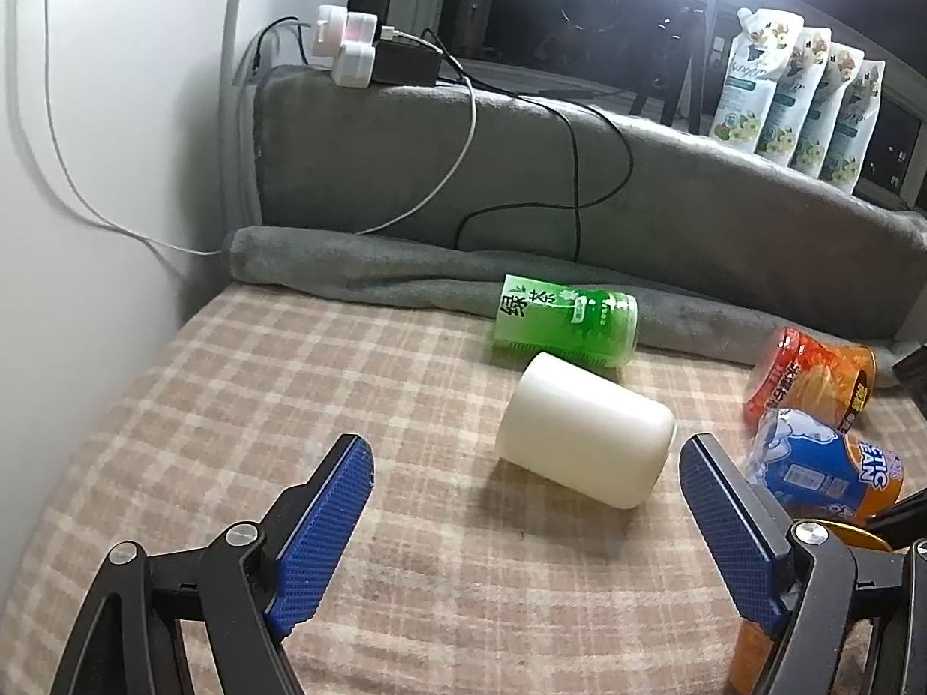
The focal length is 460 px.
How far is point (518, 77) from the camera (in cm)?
103.6
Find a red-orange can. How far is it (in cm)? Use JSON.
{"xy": [810, 376], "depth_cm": 32.2}
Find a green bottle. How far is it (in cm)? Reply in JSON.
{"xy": [570, 324], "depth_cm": 36.6}
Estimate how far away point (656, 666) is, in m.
0.180
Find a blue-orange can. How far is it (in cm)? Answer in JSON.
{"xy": [825, 474], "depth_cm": 25.7}
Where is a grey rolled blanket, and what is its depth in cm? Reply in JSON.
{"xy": [386, 268], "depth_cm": 40.6}
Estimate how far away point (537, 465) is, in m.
0.260
